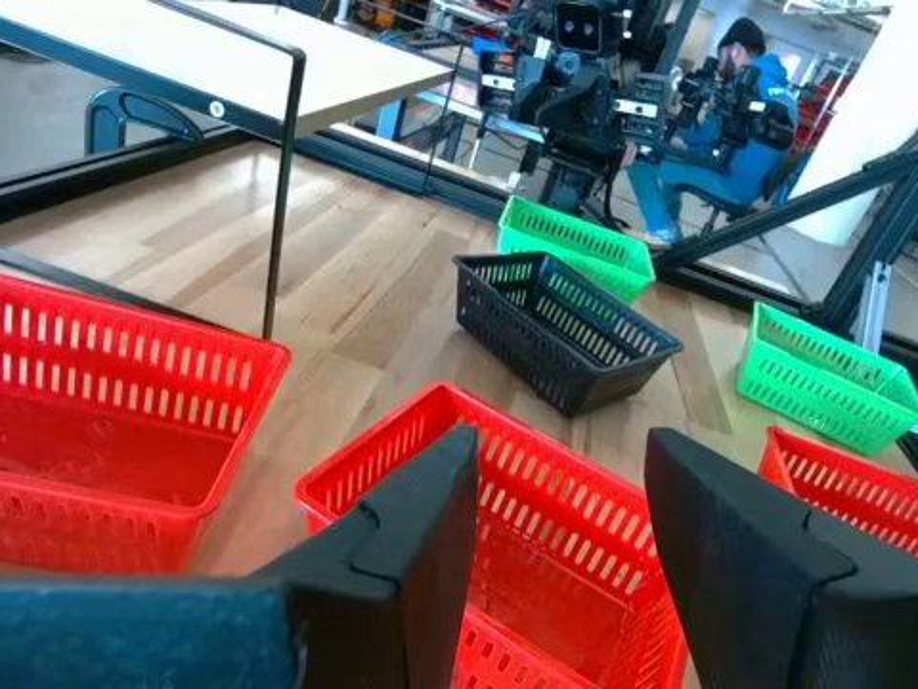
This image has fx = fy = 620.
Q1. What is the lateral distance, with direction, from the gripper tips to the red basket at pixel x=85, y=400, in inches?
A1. 8.7 to the left

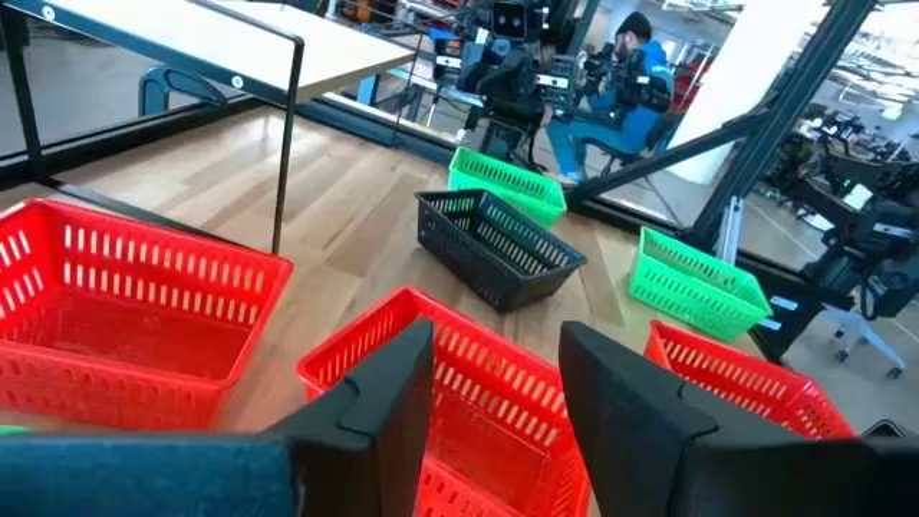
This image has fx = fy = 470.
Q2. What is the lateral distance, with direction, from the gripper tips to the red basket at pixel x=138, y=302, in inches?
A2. 8.7 to the left

